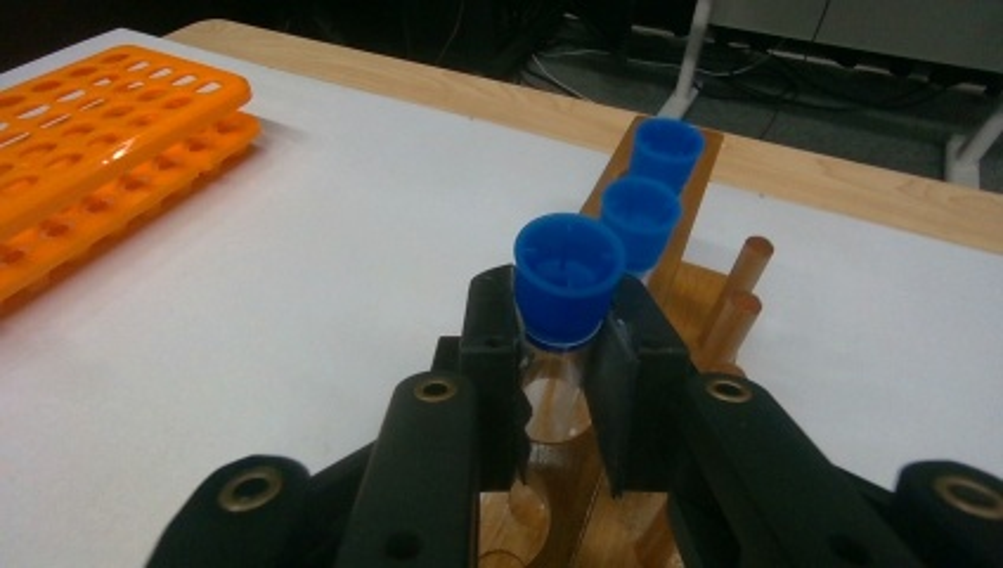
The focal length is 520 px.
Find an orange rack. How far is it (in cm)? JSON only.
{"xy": [124, 124], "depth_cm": 28.2}
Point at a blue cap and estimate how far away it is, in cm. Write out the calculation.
Position in the image: (642, 209)
Endpoints: (602, 206), (666, 238)
Size in the image = sqrt((666 - 602)^2 + (238 - 206)^2) = 72 px
Physical size ≈ 1.5 cm
Distance = focal length * physical size / size in the image = 520 * 1.5 / 72 = 10.8 cm
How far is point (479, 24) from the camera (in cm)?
148.3
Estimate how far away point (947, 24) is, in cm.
122.4
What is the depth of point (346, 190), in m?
0.316
